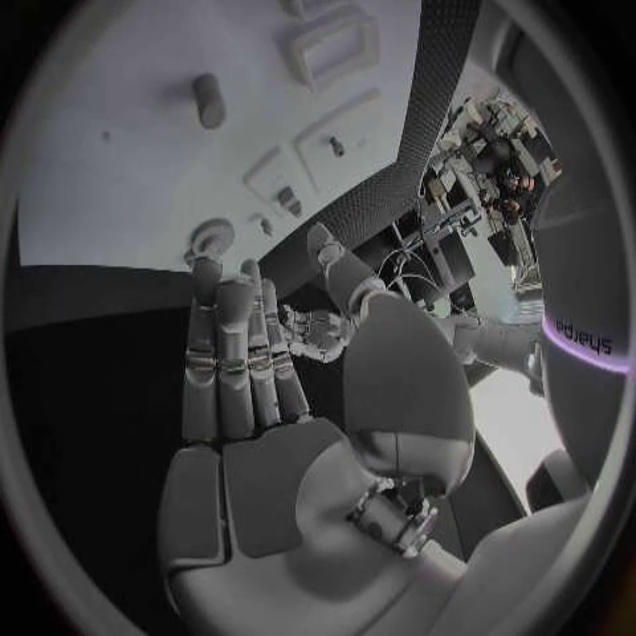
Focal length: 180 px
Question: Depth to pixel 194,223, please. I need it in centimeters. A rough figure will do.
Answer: 17

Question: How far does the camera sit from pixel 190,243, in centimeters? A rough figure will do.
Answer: 20

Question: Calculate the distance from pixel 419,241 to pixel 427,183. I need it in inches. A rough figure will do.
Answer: 16

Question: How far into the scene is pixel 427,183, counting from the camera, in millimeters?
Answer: 1034

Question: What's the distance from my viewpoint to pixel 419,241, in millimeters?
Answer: 1073

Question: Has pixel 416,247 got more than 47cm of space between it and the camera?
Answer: yes

